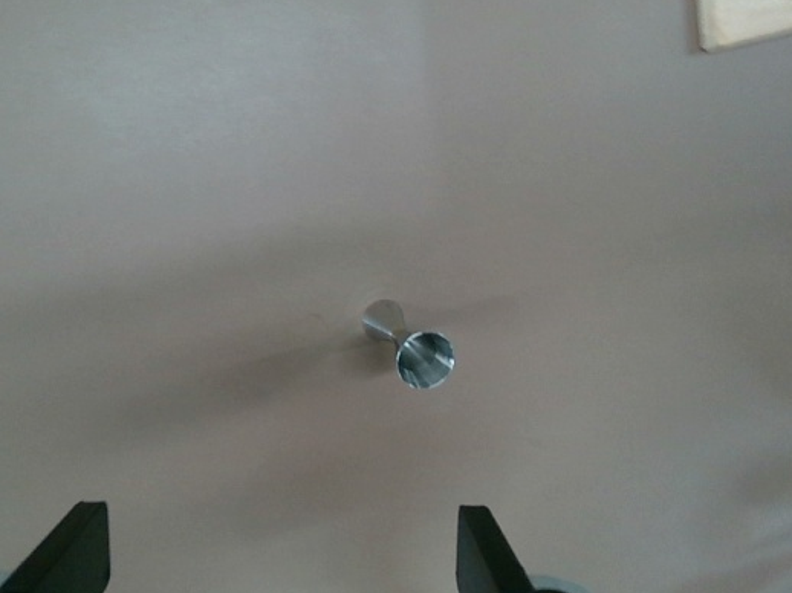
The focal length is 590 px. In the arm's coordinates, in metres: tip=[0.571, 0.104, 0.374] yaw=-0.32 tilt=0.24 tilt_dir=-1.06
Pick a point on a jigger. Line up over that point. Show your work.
Jigger: at (425, 353)
Going straight down, the gripper lands at: (232, 257)
Gap right in the picture ≈ 0.146 m
Gap up in the picture ≈ -0.068 m
Picture right, in the arm's axes = (cos(yaw), sin(yaw)) = (cos(-0.32), sin(-0.32)) = (0.949, -0.315)
Picture up, in the arm's axes = (-sin(yaw), cos(yaw)) = (0.315, 0.949)
Move = gap right × picture right + gap up × picture up = 0.146 × (0.949, -0.315) + (-0.068) × (0.315, 0.949) = (0.117, -0.111) m
New position = tip + move = (0.571, 0.104) + (0.117, -0.111) = (0.688, -0.007) m
Distance to move = √(0.117² + (-0.111)²) = 0.161 m
Already lined up (within 0.02 m)? 0.161 ≥ 0.02, so no
